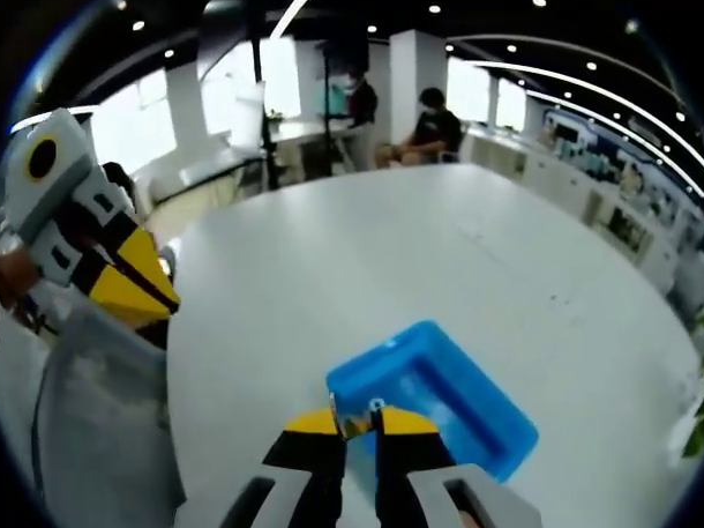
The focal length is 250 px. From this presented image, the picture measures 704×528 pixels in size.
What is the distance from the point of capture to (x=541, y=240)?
0.469m

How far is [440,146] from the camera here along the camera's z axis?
67.62 inches

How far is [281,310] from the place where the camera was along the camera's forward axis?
1.083 feet

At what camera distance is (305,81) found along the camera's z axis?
3.157 meters

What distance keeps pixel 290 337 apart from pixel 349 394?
108 millimetres

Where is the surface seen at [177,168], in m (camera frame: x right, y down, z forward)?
(-2.881, -1.666, 3.089)

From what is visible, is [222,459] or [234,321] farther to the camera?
[234,321]

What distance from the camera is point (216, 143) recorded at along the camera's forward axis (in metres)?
3.212

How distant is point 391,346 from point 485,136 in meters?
3.153

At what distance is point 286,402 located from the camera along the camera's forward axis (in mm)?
225

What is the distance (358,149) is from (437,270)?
2056 mm

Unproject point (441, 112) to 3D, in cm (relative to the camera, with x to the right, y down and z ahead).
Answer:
(70.8, -125.6, 163.5)

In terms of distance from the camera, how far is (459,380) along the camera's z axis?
210 millimetres

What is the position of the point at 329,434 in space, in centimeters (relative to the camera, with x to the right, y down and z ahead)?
(-0.9, 6.0, 7.1)

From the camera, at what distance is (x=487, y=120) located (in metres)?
4.094

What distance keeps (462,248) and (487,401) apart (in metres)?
0.310

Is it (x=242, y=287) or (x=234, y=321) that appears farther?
(x=242, y=287)

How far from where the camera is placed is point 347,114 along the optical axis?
5.032ft

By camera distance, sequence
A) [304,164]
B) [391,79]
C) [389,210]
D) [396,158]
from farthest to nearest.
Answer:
[391,79] > [304,164] > [396,158] > [389,210]

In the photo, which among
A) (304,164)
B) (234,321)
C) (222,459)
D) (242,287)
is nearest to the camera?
(222,459)

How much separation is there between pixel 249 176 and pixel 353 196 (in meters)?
1.615

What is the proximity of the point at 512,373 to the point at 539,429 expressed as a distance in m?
0.082

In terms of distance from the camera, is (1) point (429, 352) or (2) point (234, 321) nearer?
(1) point (429, 352)
